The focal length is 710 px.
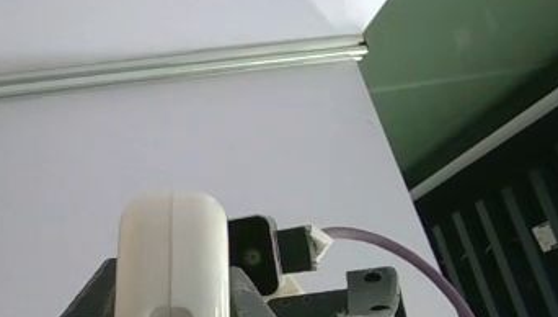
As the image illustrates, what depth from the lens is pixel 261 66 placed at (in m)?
1.160

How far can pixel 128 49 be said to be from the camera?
40.76 inches

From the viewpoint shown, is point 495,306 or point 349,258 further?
point 495,306

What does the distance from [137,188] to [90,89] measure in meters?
0.175

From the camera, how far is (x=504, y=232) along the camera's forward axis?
2780mm

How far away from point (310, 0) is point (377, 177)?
0.296 m

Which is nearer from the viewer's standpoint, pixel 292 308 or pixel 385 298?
pixel 385 298

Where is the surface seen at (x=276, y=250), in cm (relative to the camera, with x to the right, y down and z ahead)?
(-0.2, 4.7, 36.2)

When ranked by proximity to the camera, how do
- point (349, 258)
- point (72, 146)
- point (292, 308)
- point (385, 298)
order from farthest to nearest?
point (349, 258)
point (72, 146)
point (292, 308)
point (385, 298)

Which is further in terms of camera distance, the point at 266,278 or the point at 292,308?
the point at 266,278

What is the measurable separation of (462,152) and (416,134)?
0.174 metres

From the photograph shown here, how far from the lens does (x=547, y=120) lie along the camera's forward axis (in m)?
2.408

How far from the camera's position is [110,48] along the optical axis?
1.020 m

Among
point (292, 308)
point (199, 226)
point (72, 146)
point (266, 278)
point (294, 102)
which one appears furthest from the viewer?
point (294, 102)

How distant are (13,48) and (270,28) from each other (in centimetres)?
39.2

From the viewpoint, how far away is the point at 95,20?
3.103ft

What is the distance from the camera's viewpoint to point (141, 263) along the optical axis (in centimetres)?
10.0

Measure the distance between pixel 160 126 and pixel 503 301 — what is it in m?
2.107

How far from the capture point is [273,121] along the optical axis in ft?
3.734

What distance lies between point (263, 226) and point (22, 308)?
2.102 feet

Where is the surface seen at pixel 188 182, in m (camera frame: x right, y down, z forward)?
(-0.137, 0.035, 1.043)

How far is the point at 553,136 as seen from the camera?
248.0 cm

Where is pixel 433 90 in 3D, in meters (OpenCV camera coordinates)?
(0.490, -0.218, 2.411)
